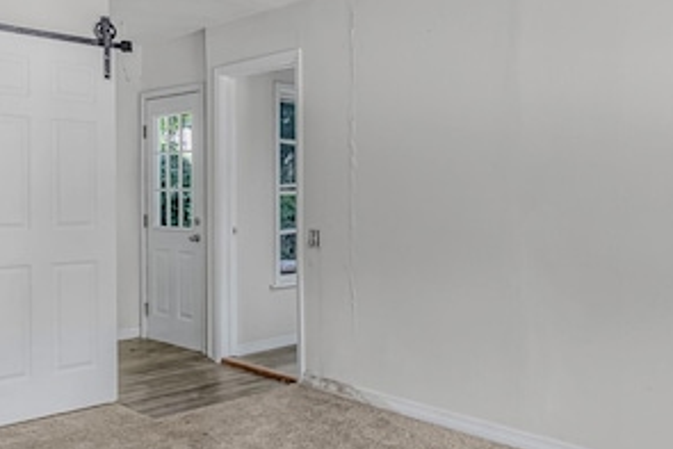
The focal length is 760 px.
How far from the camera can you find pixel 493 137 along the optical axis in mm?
3551

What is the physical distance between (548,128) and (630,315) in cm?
90

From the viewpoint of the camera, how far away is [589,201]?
3.16 m

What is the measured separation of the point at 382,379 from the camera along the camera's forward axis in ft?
13.8

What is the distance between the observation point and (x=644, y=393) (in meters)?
2.98

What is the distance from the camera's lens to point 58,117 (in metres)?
4.16

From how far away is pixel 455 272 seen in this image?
12.4 ft

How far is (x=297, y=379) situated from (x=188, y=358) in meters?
1.11

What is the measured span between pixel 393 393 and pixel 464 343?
2.00 feet

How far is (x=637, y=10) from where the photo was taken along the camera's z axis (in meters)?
2.96

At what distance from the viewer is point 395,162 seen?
13.3 feet

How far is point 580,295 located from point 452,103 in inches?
45.6

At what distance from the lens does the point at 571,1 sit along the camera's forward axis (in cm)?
320

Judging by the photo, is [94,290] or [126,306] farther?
[126,306]

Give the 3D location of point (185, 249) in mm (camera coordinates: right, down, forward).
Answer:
(-1117, 186, 5897)

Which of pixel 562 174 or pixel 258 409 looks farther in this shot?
pixel 258 409

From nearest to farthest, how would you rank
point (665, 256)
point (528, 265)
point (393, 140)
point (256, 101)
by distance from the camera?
point (665, 256) → point (528, 265) → point (393, 140) → point (256, 101)

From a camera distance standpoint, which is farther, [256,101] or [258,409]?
[256,101]

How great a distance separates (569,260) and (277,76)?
10.2ft

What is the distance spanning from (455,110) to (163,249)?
319 cm

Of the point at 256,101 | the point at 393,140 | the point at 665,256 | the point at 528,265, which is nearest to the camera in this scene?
the point at 665,256

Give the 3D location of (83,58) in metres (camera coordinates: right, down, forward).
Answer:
(-1.35, -0.90, 4.23)

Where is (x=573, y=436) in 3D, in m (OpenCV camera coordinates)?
(1.05, 0.93, 3.25)
